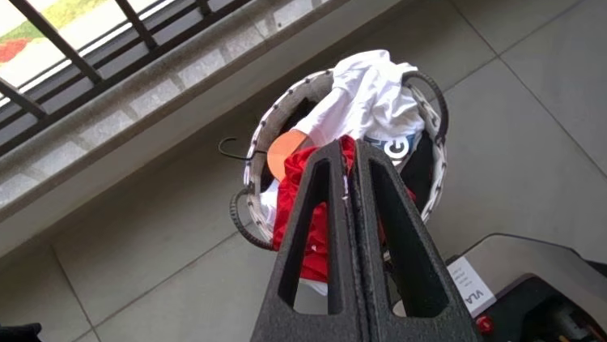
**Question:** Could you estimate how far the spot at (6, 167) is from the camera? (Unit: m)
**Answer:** 1.1 metres

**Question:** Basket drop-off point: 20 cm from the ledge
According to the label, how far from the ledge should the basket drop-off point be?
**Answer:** 20 cm

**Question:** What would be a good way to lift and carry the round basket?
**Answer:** Hold it by its side handles

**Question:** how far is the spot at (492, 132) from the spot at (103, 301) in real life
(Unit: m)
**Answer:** 1.1 metres

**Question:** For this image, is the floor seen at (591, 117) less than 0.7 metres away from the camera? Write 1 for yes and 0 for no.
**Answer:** 0

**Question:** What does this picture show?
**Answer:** A dark gripper reaches over a round basket filled with red and white cloth on a grey tiled floor.

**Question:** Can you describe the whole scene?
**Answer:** A round basket with dark handles stands on a grey tiled floor, holding white, red and dark fabric along with a round orange item. A black gripper extends over it from the bottom of the view. A ledge with dark metal bars runs along the upper left, and part of a grey and black object with a white label is at the lower right.

